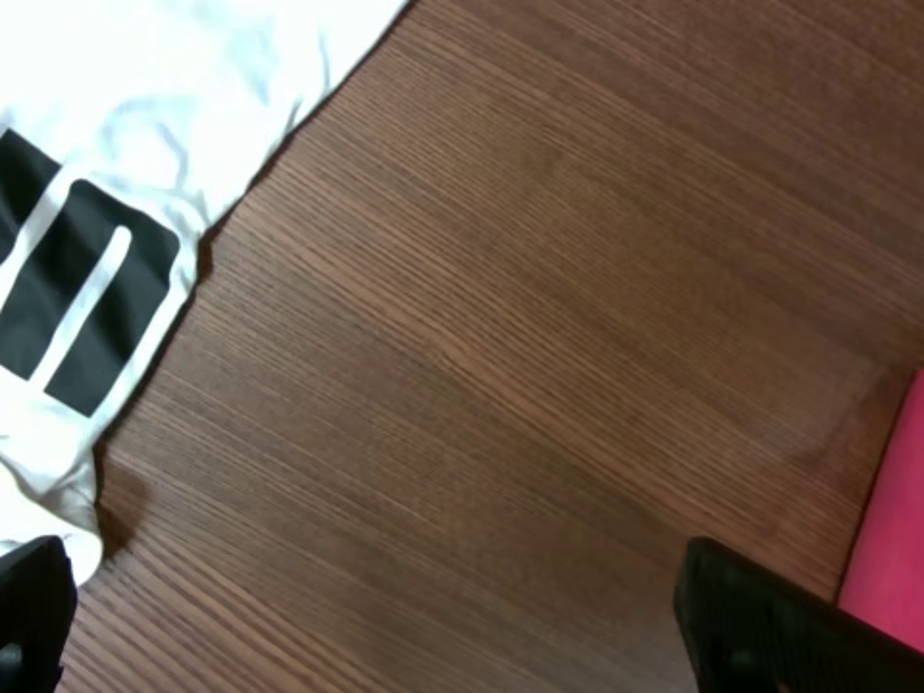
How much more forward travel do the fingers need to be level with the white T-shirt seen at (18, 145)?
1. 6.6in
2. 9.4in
1

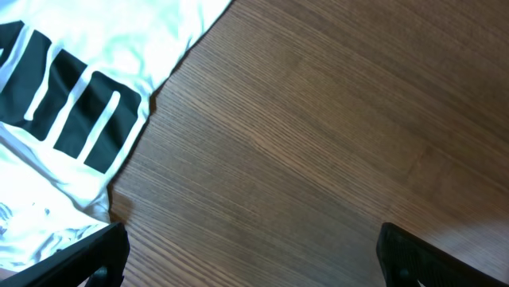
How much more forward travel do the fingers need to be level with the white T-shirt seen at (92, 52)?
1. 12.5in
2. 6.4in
2

